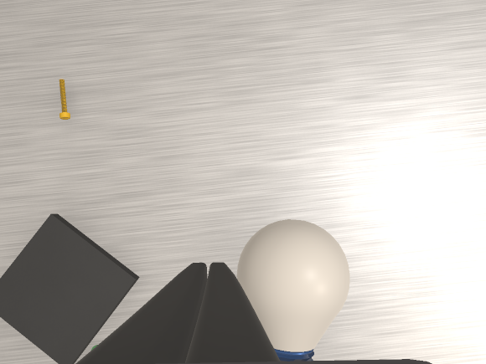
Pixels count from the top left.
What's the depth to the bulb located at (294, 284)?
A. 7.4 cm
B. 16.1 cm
B
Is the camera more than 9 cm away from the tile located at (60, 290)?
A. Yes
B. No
A
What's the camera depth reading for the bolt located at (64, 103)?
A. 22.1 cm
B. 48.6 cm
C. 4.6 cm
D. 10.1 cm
A
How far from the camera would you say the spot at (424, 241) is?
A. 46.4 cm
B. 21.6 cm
B
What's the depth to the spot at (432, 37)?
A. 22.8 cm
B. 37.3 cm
A
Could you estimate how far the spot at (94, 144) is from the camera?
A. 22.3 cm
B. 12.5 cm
A
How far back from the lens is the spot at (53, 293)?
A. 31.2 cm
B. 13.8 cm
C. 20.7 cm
C
